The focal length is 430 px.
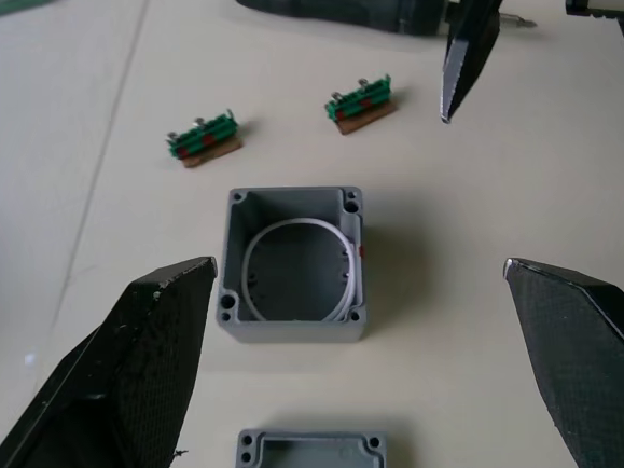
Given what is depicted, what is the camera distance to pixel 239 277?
216mm

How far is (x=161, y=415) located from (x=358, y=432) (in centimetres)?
14.9

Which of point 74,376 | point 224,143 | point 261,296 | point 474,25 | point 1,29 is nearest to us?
point 74,376

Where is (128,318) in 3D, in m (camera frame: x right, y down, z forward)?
(-0.030, 0.014, 0.068)

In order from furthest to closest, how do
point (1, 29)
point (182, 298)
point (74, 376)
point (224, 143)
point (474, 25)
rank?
1. point (1, 29)
2. point (224, 143)
3. point (474, 25)
4. point (182, 298)
5. point (74, 376)

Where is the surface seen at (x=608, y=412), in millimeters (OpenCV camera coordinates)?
(47, 28, 65)

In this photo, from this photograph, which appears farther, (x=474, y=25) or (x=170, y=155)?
(x=170, y=155)

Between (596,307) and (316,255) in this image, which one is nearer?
(596,307)

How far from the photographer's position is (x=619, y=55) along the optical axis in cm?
30.9

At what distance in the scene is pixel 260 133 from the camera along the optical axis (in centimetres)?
29.4

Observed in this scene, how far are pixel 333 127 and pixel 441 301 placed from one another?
13.7 centimetres

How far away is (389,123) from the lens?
11.48 inches

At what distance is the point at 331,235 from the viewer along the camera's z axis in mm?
235

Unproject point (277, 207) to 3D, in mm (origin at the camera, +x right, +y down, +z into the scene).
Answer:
(-18, -14, 228)

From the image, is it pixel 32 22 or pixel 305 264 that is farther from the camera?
pixel 32 22

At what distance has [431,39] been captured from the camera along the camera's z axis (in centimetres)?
32.4

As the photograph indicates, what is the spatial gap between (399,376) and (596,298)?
0.163m

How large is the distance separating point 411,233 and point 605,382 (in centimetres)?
19.2

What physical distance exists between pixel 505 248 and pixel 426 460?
12.7 cm

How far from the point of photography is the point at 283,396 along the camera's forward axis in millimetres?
218

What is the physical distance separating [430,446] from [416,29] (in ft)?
0.927

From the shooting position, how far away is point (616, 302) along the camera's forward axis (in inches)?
2.73

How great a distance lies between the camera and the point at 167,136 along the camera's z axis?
27.4cm
